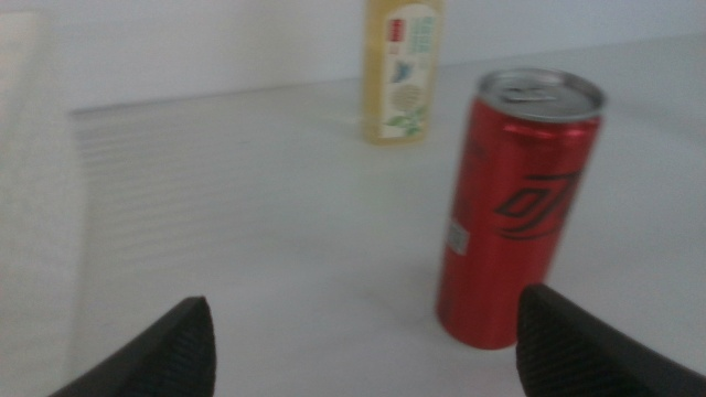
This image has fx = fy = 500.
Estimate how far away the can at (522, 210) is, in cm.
23.0
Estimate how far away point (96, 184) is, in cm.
42.9
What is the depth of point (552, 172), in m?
0.21
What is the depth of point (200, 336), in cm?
10.7
